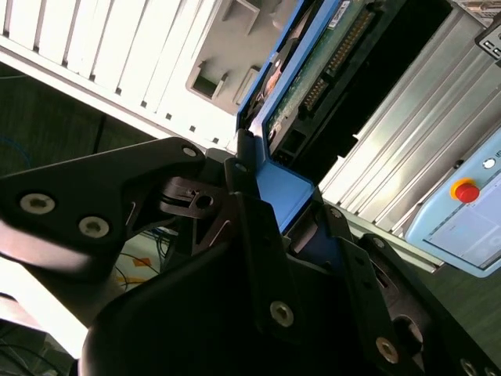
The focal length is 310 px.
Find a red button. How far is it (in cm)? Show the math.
Pixel: (466, 192)
Opposite edges: (460, 186), (474, 200)
Size in the image = sqrt((474 - 460)**2 + (200 - 186)**2) = 20 px
Physical size ~ 2.9 cm
Distance = focal length * physical size / size in the image = 310 * 2.9 / 20 = 45.0 cm
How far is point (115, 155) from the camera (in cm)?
9.3
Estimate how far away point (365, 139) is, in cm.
47.9
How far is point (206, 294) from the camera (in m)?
0.069
